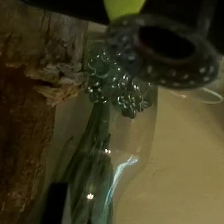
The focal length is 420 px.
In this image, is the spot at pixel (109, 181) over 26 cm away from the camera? yes
